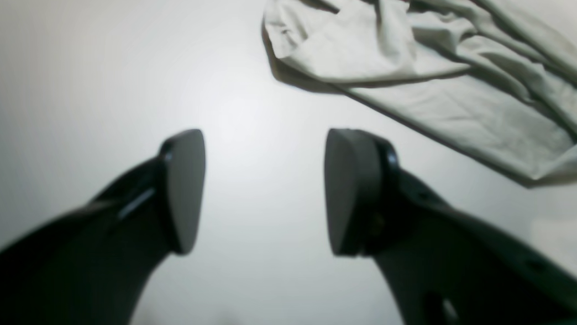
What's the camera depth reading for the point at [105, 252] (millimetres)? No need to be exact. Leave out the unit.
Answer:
63
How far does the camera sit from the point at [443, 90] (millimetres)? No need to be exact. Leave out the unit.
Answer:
338
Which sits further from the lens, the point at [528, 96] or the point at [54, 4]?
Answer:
point at [528, 96]
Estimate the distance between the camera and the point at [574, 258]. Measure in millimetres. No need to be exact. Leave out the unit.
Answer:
306
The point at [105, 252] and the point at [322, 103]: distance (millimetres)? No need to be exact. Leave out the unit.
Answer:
265
